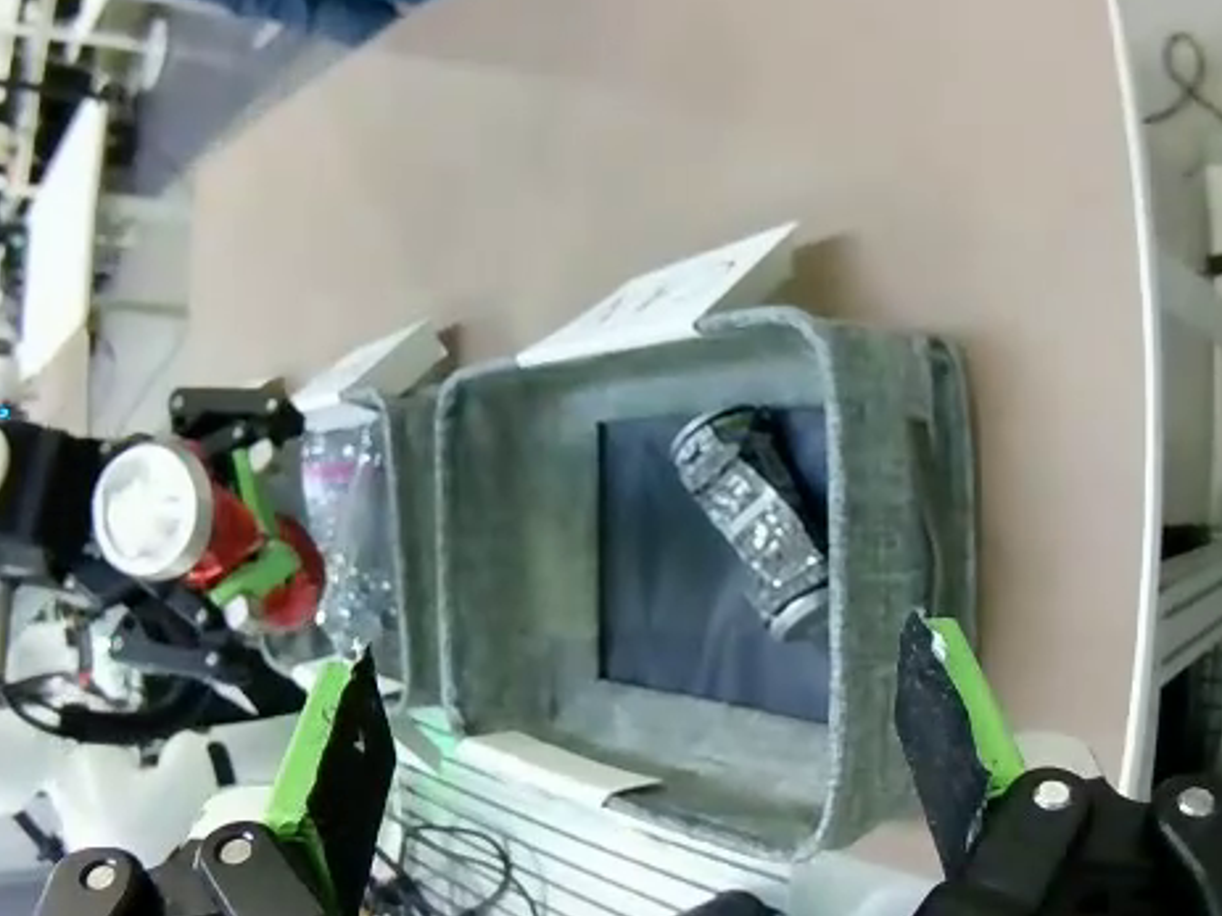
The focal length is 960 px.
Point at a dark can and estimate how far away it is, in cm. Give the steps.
Pixel: (758, 523)
Endpoints: (711, 415), (802, 637)
Span in the image = √((802 - 711)² + (637 - 415)²) = 240 px
Real span ≈ 11.6 cm
Depth = focal length · real span / span in the image = 960 · 11.6 / 240 = 46.4 cm
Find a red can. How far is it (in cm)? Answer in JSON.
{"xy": [183, 513], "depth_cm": 34.3}
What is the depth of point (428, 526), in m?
0.616
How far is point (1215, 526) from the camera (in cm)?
98.1
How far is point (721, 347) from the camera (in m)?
0.463
